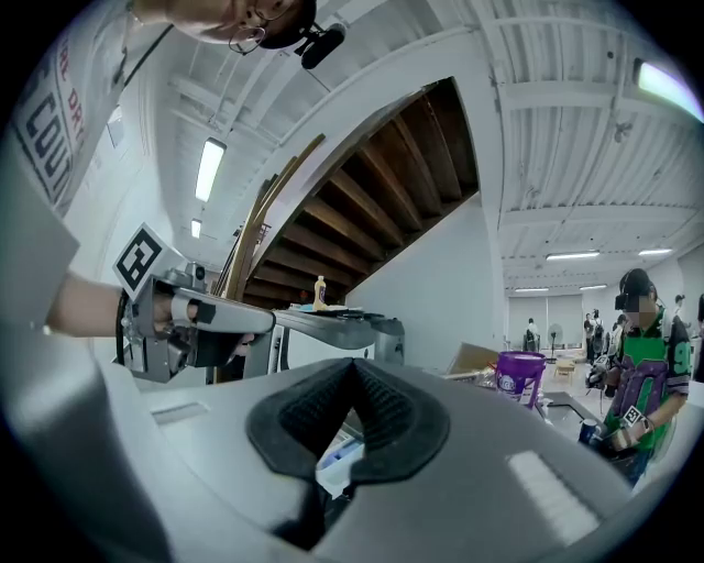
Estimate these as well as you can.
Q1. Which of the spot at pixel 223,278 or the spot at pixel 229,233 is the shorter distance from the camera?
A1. the spot at pixel 223,278

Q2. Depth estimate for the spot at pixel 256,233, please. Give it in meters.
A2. roughly 1.49 m

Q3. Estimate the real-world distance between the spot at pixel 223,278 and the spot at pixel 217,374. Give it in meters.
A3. roughly 1.34 m

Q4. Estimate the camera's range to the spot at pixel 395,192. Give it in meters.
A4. roughly 1.26 m

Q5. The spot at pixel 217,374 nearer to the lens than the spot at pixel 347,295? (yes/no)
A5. yes

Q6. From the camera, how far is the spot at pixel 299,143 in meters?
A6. roughly 1.14 m

